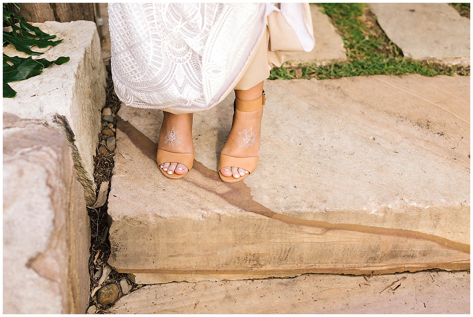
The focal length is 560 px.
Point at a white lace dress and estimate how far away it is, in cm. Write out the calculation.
Location: (196, 49)
Edge pixels: (112, 66), (311, 27)
Size in pixels = √((311 - 112)² + (66 - 27)²) = 203 px
Actual size ≈ 41.4 cm
Distance from the camera = focal length × actual size / size in pixels = 560 × 41.4 / 203 = 114.2 cm
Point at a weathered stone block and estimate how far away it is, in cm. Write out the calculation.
Location: (303, 185)
Edge pixels: (110, 216), (468, 156)
Size in pixels = √((468 - 110)² + (216 - 156)²) = 363 px
Actual size ≈ 85.2 cm
Distance from the camera = focal length × actual size / size in pixels = 560 × 85.2 / 363 = 131.4 cm
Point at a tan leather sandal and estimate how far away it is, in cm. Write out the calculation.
Location: (241, 161)
Edge pixels: (231, 181), (263, 90)
Size in pixels = √((263 - 231)² + (181 - 90)²) = 96 px
Actual size ≈ 22.5 cm
Distance from the camera = focal length × actual size / size in pixels = 560 × 22.5 / 96 = 131.2 cm
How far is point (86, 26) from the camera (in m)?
1.473
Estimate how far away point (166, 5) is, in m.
1.108
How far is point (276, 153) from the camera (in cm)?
135.4
